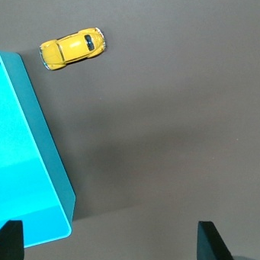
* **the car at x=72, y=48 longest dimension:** 4 in
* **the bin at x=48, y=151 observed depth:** 20 in
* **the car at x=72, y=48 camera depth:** 19 in
